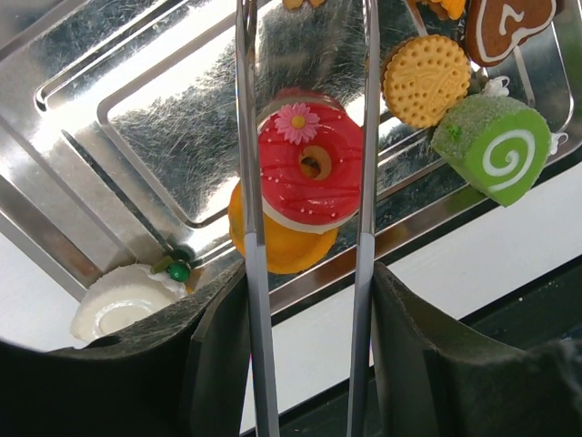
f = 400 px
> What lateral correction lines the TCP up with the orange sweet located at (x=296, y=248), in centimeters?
Seen from the wrist camera, the orange sweet located at (x=296, y=248) is offset from the fingertips by 1.2 centimeters to the left.
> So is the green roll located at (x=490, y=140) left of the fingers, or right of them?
With the gripper as reference, the green roll located at (x=490, y=140) sits to the right.
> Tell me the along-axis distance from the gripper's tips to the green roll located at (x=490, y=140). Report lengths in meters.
Counting only the direction the gripper points, the green roll located at (x=490, y=140) is ahead of the jaw tips by 0.077 meters.
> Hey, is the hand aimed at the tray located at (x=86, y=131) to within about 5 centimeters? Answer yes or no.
No.
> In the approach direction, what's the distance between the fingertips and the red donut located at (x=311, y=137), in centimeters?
Depth-wise, along the approach, the red donut located at (x=311, y=137) lies in front of the fingers by 7.3 centimeters.
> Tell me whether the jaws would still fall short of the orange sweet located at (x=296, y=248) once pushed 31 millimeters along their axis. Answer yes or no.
Yes.
